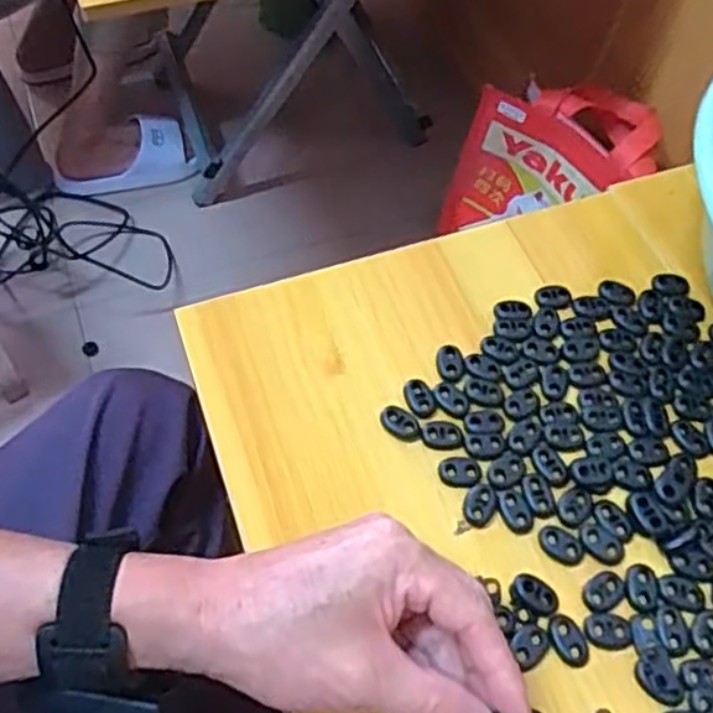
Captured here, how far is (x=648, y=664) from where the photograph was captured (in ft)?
1.26

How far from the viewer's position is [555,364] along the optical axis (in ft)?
1.47

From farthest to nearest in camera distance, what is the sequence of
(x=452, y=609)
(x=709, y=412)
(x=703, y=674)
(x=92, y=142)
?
(x=92, y=142)
(x=709, y=412)
(x=703, y=674)
(x=452, y=609)

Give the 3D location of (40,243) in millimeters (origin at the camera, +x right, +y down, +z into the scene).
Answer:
(-383, -137, 913)

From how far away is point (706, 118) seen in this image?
1.381 feet

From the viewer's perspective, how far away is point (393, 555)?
32.4 centimetres

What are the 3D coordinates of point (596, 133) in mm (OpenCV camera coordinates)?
(244, -230, 795)

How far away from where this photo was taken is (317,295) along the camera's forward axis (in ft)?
1.47

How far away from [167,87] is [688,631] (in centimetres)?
94.5

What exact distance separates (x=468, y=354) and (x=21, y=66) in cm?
86.0

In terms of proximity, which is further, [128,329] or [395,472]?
[128,329]

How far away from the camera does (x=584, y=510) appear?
41.3 centimetres

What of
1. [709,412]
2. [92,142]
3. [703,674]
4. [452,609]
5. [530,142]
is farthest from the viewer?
[92,142]

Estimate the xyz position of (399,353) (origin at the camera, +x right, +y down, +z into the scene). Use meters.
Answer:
(0.023, -0.003, 0.439)

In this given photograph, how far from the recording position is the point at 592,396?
440 mm

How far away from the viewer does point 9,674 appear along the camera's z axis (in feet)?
1.06

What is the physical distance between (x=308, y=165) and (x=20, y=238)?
1.386 feet

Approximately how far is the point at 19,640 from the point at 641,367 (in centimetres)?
33.5

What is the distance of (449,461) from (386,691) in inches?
5.03

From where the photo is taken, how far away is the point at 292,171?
3.702ft

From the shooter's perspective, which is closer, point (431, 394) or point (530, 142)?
point (431, 394)

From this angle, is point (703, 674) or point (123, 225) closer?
point (703, 674)

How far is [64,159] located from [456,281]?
683 mm
